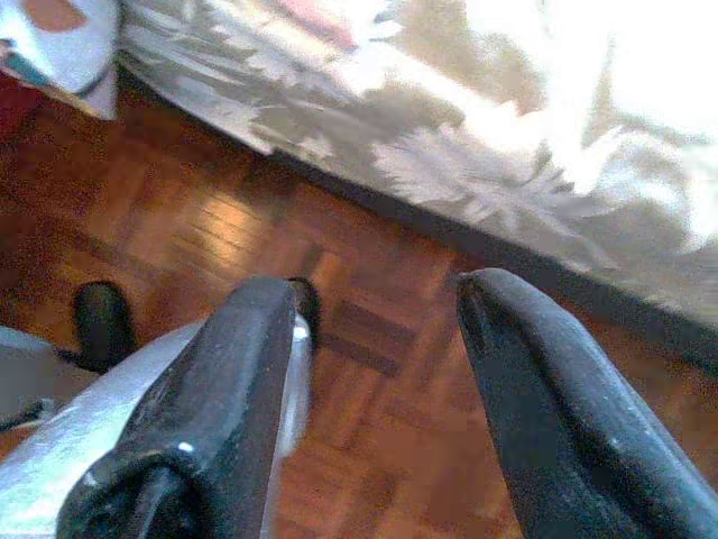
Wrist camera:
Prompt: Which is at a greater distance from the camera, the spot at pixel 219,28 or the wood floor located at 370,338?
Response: wood floor located at 370,338

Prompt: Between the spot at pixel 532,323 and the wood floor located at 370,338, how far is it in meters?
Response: 0.608

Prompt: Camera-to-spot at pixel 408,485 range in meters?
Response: 0.693

